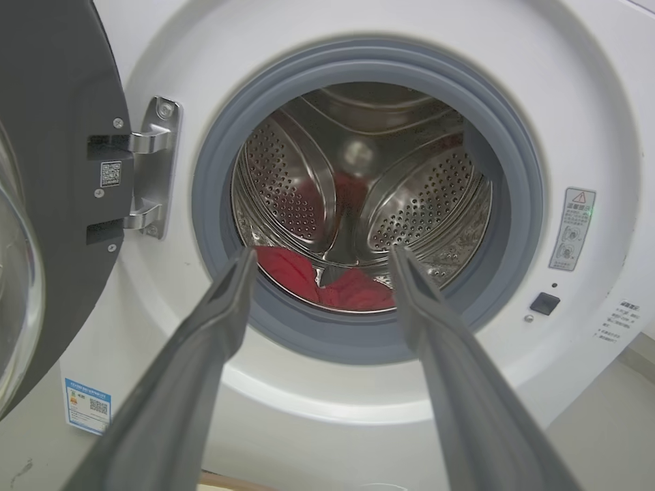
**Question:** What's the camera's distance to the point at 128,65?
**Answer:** 26.9 cm

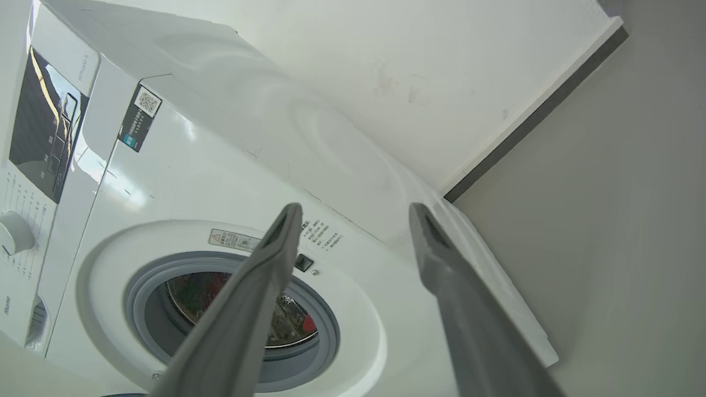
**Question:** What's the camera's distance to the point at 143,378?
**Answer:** 49.9 cm

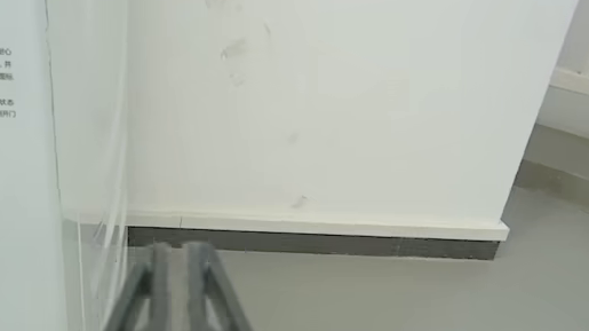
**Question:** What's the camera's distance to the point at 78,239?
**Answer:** 38.3 cm

